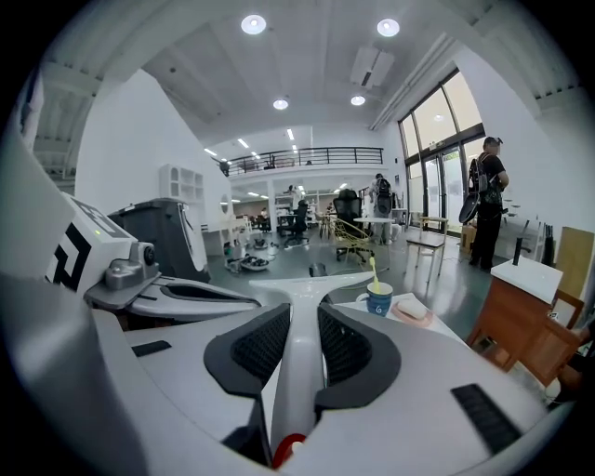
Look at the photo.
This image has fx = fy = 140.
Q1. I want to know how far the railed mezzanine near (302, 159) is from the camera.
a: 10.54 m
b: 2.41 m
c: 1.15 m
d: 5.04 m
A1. d: 5.04 m

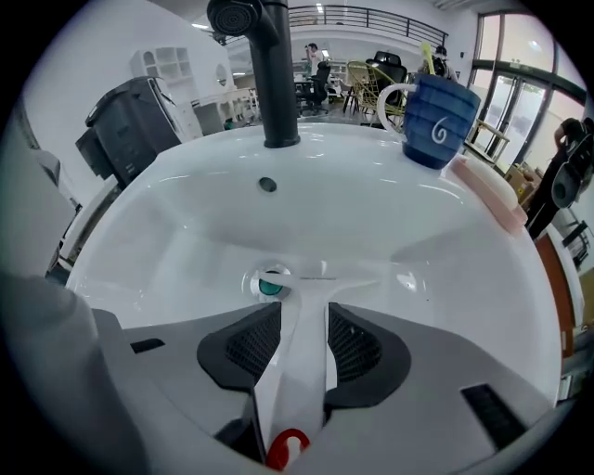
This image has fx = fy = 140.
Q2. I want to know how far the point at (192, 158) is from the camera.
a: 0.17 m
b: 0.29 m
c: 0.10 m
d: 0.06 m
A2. a: 0.17 m

